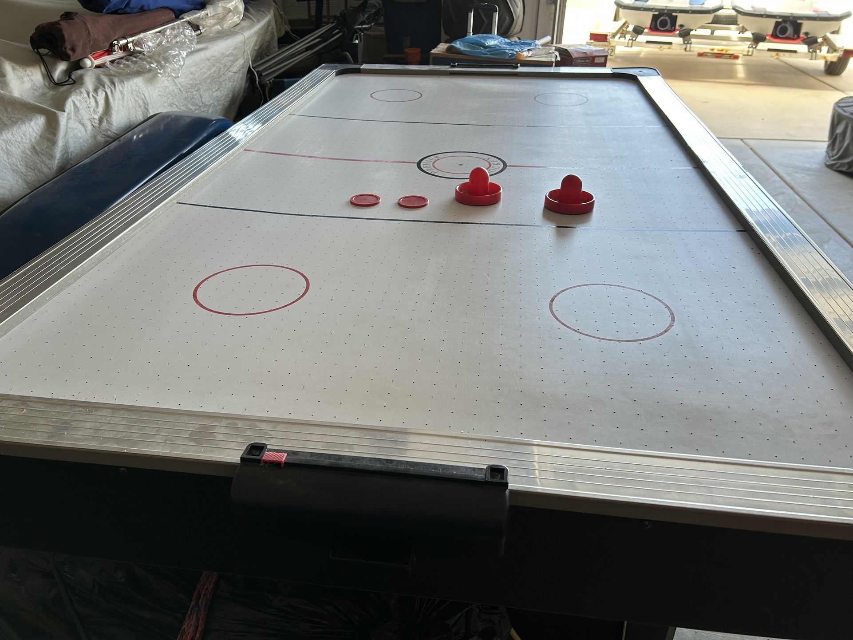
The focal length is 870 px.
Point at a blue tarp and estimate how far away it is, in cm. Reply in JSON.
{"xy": [491, 46], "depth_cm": 365.1}
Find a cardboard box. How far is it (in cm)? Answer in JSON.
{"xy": [581, 55], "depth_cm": 375.8}
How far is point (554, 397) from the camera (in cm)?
137.3
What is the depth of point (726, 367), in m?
1.417
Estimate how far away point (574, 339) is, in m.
1.468
